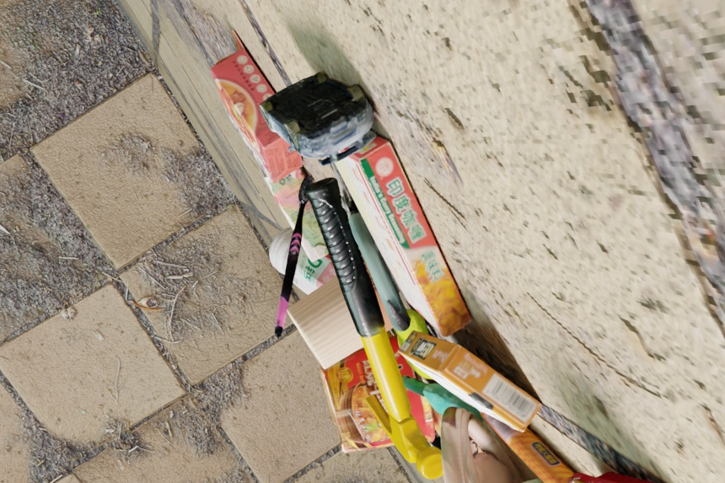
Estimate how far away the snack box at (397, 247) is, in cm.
56.0
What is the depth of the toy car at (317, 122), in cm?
52.1
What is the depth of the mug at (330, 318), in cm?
85.5
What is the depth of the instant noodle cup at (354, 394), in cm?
91.6
